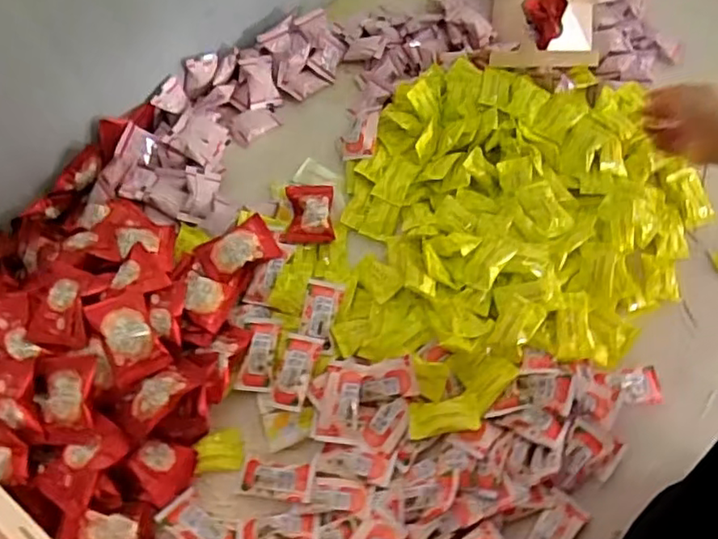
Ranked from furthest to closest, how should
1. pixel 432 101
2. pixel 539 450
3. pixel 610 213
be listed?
pixel 432 101, pixel 610 213, pixel 539 450

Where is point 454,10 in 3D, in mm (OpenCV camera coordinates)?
(120, -322, 769)

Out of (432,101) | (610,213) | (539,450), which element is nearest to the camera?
(539,450)

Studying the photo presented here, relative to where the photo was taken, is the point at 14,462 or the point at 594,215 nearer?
the point at 14,462

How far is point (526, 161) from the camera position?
0.67 m

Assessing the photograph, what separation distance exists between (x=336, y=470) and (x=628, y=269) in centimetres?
36.2

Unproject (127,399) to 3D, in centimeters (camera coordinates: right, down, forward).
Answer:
(-21.6, 12.1, 59.3)

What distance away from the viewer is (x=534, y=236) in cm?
63.9

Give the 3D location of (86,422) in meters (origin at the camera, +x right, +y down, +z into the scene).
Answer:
(-0.242, 0.136, 0.567)

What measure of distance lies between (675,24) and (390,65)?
1.243ft

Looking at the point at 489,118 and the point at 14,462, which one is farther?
the point at 489,118

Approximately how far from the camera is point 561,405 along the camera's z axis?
0.57m

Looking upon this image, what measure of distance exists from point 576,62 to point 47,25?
58.1cm

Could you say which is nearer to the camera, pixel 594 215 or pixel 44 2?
pixel 44 2

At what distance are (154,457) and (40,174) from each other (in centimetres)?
33.9

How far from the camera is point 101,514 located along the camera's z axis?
0.57 meters

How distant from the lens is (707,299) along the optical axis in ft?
2.08

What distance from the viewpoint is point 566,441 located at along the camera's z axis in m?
0.56

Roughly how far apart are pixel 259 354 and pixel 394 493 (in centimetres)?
18.7

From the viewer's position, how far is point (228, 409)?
0.62 metres

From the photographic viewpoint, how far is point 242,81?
779 mm

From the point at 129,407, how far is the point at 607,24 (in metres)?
0.72

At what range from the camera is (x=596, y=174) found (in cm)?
66.3
